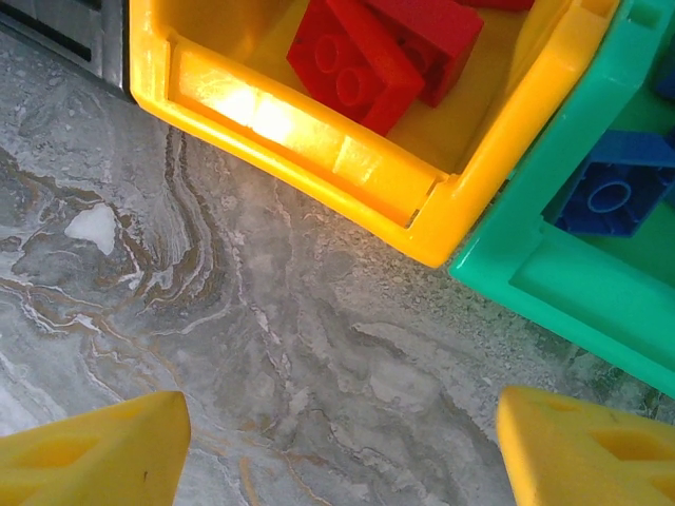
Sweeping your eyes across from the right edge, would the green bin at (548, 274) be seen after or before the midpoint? Before.
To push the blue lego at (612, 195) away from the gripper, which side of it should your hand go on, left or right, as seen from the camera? Left.
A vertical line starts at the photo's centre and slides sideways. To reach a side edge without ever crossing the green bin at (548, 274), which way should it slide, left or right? Left.
